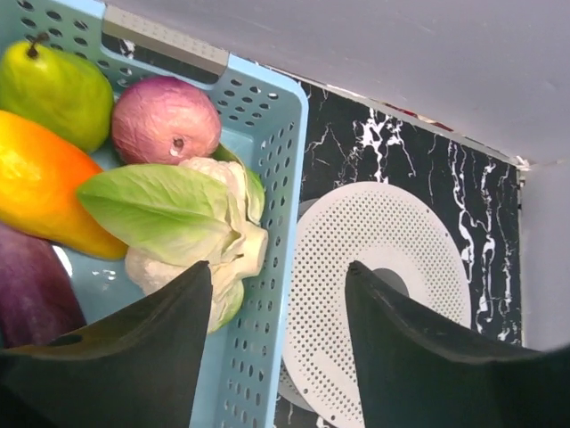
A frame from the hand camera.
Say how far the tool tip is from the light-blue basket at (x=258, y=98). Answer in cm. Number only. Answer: 18.5
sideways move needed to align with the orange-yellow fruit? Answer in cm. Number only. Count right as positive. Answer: -13.3
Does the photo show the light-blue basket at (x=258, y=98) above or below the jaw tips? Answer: above
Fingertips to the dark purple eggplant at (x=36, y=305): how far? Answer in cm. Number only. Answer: 16.4
